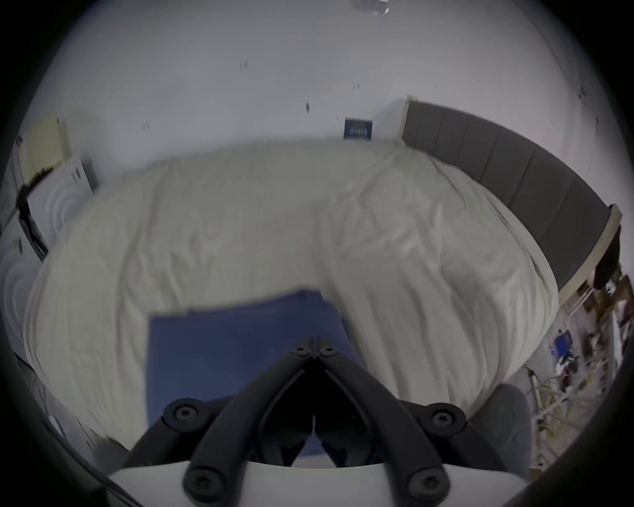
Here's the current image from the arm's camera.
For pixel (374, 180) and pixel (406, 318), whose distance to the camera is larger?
pixel (374, 180)

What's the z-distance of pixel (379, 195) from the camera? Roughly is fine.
41 cm

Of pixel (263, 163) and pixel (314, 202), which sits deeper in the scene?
pixel (263, 163)

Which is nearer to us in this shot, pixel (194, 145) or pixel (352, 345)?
pixel (352, 345)

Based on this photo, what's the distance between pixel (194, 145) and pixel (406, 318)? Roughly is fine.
123 cm

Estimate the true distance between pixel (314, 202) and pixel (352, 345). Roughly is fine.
28 cm

